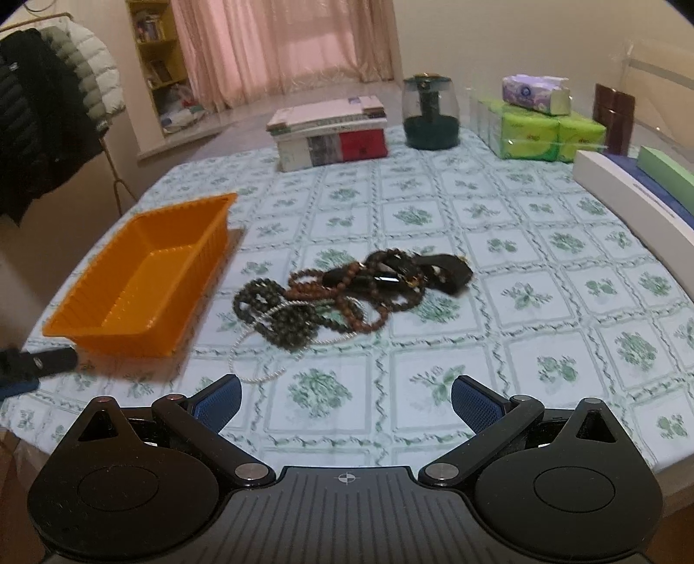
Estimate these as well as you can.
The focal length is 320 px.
[request] Estimate the camera's range to the surface at x=151, y=136.
[reply] About 57.8 inches
[request] How far is it from the surface at x=554, y=157 over to the surface at x=405, y=101?
[reply] About 13.0 inches
[request] From the camera's point of view, how much farther is the surface at x=351, y=76 than the surface at x=289, y=110?
[reply] About 43.4 inches
[request] Measure the surface at x=351, y=76 to the surface at x=151, y=136, straight line.
[reply] About 51.2 inches
[request] Tell me the distance from the viewpoint to the surface at x=398, y=422.
[reply] About 8.6 inches
[request] What's the distance from my viewpoint to the surface at x=554, y=157?
[reply] About 19.8 inches
[request] Distance between the surface at x=398, y=422 and the surface at x=344, y=416 please
[reply] About 1.6 inches
[request] Is it the case that the surface at x=405, y=101 lies farther from the camera than the surface at x=344, y=416? True or false?
[reply] True
